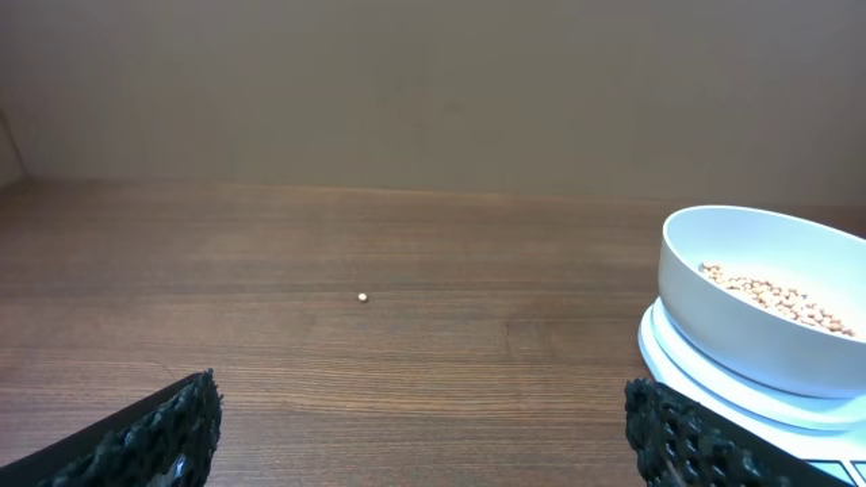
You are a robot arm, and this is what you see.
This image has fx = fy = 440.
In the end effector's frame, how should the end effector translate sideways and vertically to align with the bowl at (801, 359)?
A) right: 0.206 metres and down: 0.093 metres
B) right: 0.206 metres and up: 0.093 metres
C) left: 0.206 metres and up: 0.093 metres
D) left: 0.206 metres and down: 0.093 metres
A) right: 0.206 metres and down: 0.093 metres
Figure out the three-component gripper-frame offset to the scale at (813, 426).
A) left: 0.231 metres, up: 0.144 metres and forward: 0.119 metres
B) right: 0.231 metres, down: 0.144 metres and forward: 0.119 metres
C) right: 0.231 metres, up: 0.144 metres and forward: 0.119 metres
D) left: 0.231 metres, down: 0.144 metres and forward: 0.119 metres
B) right: 0.231 metres, down: 0.144 metres and forward: 0.119 metres
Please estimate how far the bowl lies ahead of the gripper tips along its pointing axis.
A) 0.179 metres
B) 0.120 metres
B) 0.120 metres
